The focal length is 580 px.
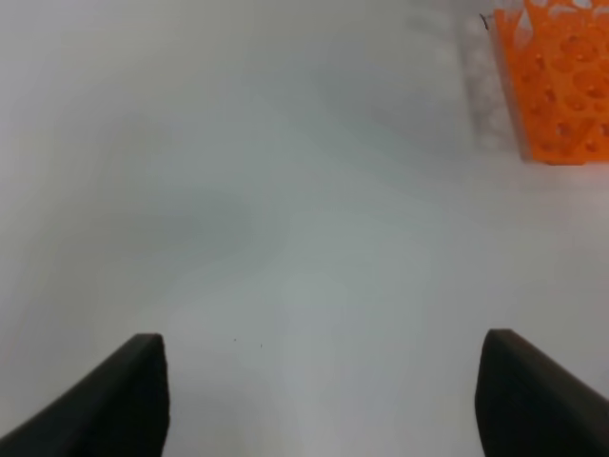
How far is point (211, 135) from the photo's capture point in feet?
1.187

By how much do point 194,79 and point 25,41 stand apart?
0.123 m

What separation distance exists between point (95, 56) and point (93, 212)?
128 mm

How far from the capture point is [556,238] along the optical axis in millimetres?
334

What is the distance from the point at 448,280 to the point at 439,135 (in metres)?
0.103

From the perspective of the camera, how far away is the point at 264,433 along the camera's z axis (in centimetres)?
26.9

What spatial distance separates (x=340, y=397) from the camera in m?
0.279

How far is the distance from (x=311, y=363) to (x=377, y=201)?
0.106m

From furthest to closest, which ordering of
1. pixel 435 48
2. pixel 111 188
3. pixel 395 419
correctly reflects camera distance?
pixel 435 48 > pixel 111 188 > pixel 395 419

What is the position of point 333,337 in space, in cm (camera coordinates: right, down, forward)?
(1.5, 5.7, 29.5)

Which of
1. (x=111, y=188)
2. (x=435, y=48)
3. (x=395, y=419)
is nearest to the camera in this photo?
(x=395, y=419)

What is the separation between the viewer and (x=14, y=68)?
386 mm

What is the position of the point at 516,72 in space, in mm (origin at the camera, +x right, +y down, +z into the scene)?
(143, -103, 394)

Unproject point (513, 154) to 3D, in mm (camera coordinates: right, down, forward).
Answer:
(131, -45, 365)

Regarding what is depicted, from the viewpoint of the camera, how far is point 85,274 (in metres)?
0.308

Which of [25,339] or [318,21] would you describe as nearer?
[25,339]

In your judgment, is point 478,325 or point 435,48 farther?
point 435,48

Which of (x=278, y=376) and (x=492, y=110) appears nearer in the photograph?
(x=278, y=376)

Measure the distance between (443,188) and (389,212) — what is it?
39 millimetres

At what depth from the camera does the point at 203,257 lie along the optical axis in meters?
0.316

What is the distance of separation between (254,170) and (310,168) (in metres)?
0.034

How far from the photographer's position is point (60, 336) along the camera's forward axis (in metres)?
0.290

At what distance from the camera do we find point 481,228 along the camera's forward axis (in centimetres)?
33.4
